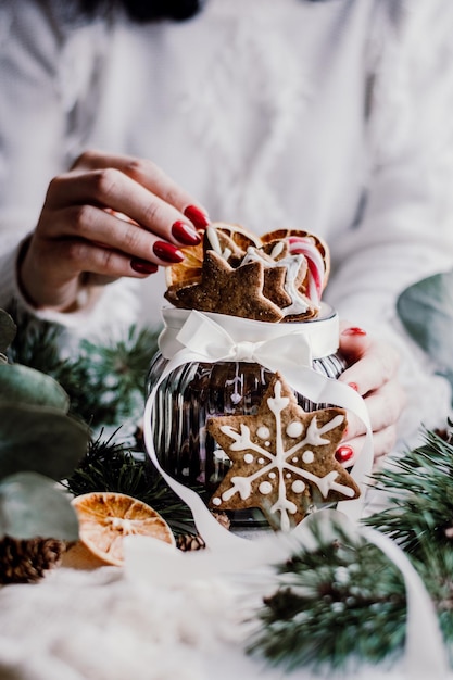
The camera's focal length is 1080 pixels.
Before I do anything, I need to know how wide the snowflake gingerbread cookie @ <281, 458> is. Answer: About 0.072 metres.
Is the glass jar @ <210, 401> more than 0.08 metres wide, edge to edge? (Y/N) Answer: Y.
how far away is the snowflake gingerbread cookie @ <281, 458> from the camera in this shot Answer: That's 0.550 metres.
In three-dimensional space, how far apart are the glass jar @ <210, 401> and the snowflake gingerbread cookie @ <281, 458>? Answer: Just about 0.050 metres.
